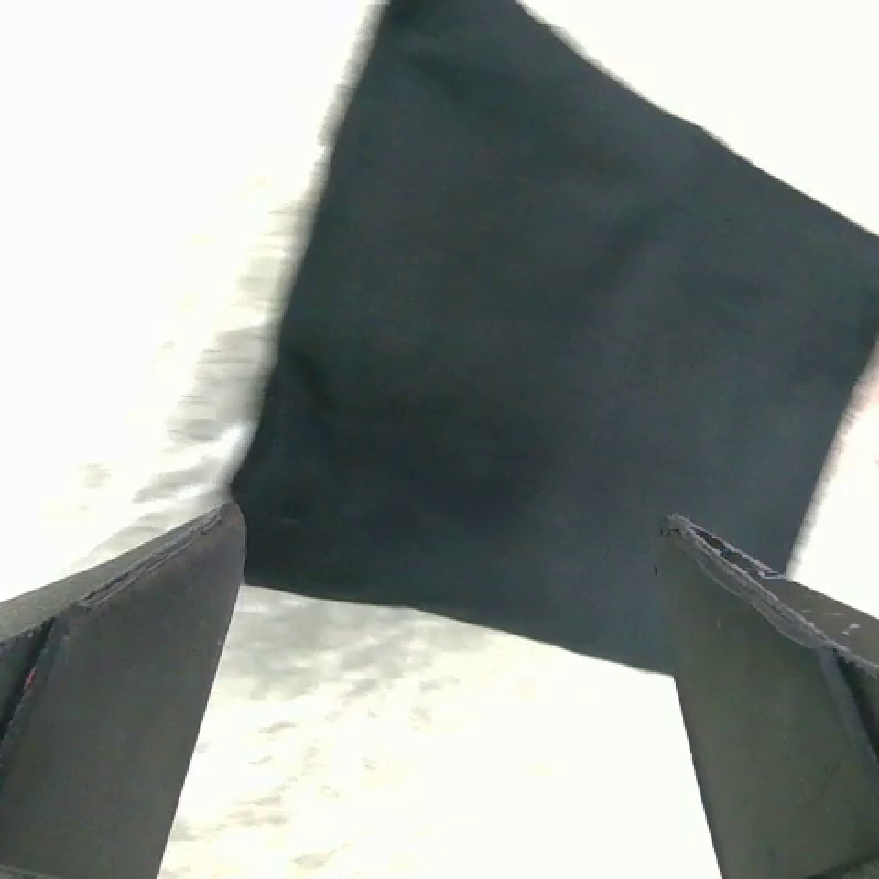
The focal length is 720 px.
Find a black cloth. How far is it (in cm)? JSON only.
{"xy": [570, 328], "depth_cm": 28.1}
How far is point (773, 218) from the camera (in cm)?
31.9
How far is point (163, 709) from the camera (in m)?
0.11
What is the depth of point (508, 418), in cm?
27.6
